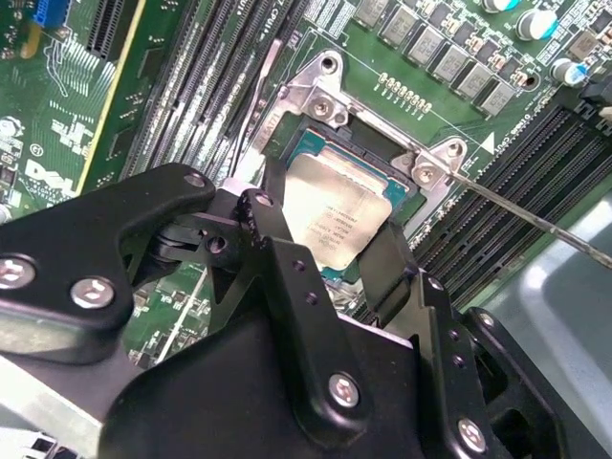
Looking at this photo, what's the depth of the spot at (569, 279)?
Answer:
It's roughly 15.2 centimeters from the lens.
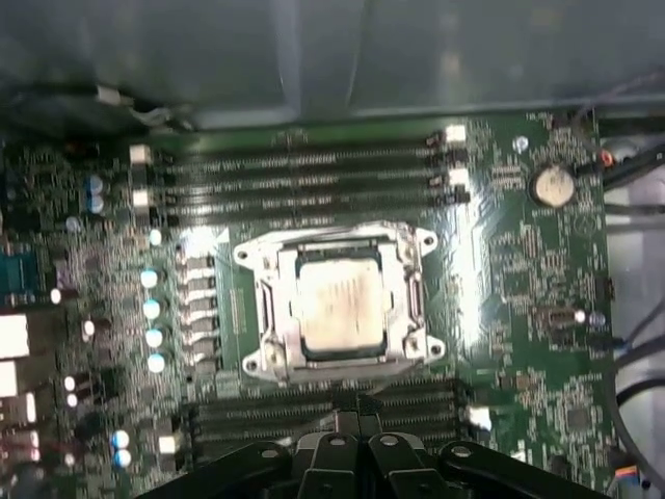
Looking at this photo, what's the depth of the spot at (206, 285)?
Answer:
It's roughly 20.2 centimeters from the lens.
